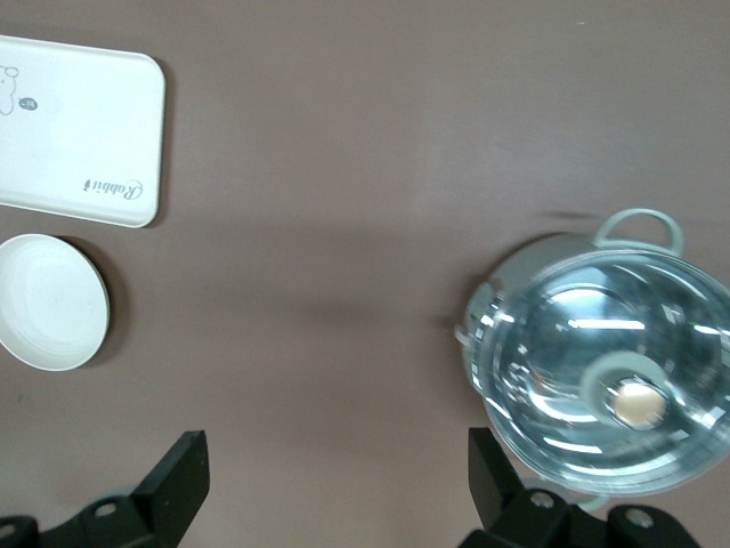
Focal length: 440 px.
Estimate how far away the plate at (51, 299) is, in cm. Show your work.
True size ≈ 20.0 cm
Edges: (55, 238), (55, 371)
Size in pixels = 371 - 238 = 133 px
Distance from the camera = focal length · true size / size in pixels = 440 · 20.0 / 133 = 66.2 cm
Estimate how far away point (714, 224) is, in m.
0.487
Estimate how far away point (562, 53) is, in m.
0.479
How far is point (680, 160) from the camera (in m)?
0.481
